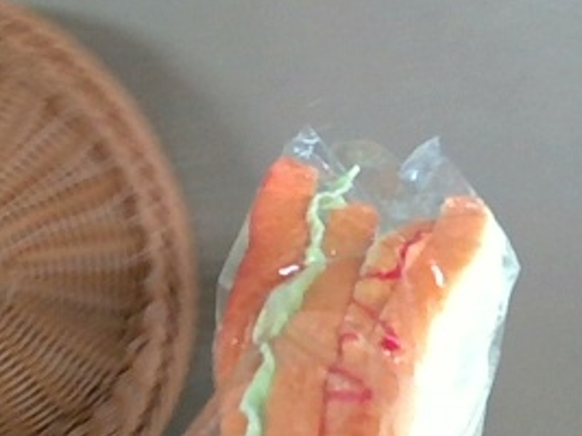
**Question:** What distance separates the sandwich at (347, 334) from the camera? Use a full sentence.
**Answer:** The sandwich at (347, 334) sits 14.1 centimeters from the camera.

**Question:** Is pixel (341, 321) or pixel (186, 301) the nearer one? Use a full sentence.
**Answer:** Comparing pixel (341, 321) and pixel (186, 301), the smaller distance from the camera belongs to pixel (341, 321).

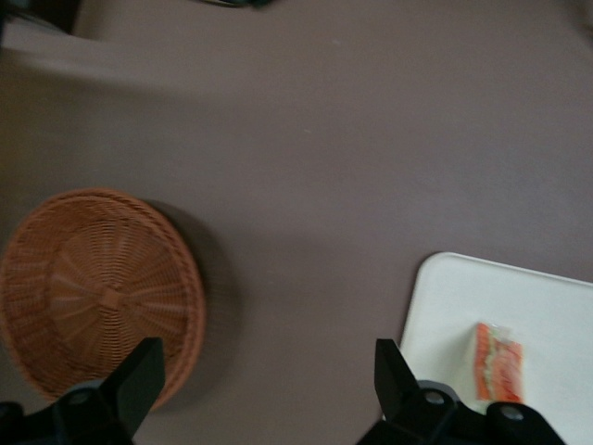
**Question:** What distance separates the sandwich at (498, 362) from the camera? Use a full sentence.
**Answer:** The sandwich at (498, 362) sits 36.8 centimeters from the camera.

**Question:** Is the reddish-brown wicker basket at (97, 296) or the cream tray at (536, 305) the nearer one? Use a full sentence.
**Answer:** Comparing the reddish-brown wicker basket at (97, 296) and the cream tray at (536, 305), the smaller distance from the camera belongs to the cream tray.

